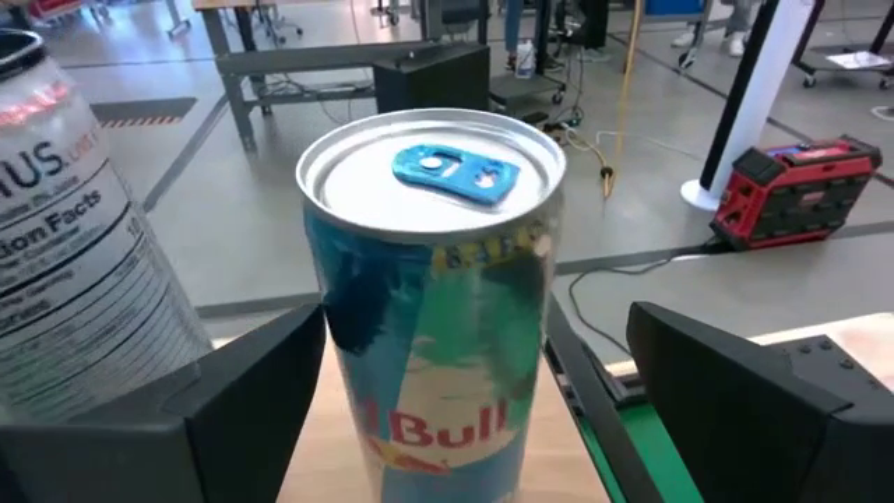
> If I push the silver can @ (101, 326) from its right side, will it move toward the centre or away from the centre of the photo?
away from the centre
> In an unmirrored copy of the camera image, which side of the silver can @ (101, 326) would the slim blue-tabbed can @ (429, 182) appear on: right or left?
right
